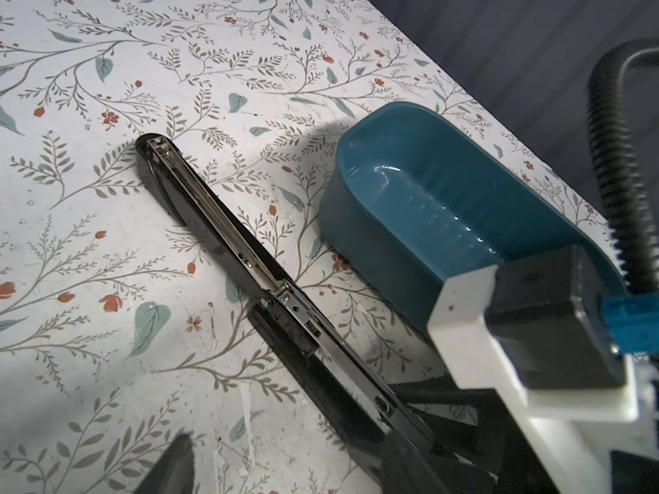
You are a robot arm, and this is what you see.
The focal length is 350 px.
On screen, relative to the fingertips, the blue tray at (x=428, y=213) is higher.
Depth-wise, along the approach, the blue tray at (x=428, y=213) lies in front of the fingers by 0.261 m.
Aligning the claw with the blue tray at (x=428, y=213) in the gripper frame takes 0.144 m to the right and 0.034 m down.
